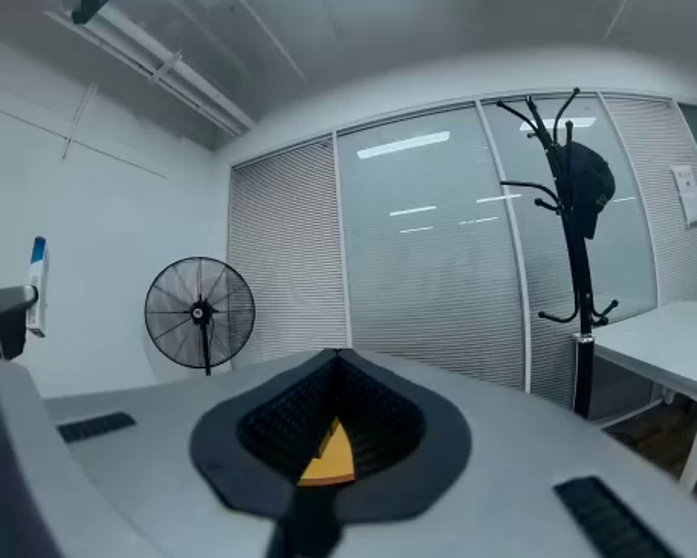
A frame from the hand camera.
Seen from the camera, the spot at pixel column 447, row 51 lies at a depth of 4.1 feet.
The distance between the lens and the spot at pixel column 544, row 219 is 3.7 feet.
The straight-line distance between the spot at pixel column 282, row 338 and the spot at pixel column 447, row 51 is 8.7 feet.
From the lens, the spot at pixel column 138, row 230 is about 4.3 feet away.
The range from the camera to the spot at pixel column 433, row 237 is 4.5 feet.
